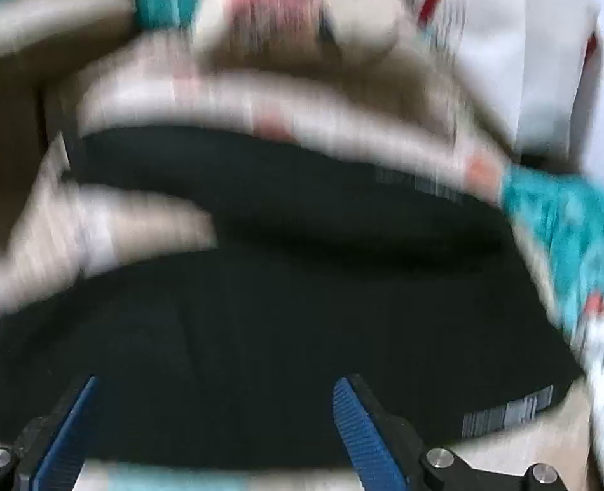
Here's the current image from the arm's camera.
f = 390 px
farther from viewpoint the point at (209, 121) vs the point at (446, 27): The point at (446, 27).
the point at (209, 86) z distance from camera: 47.2 cm.
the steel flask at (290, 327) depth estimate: Not in the image.
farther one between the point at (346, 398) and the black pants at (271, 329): The black pants at (271, 329).
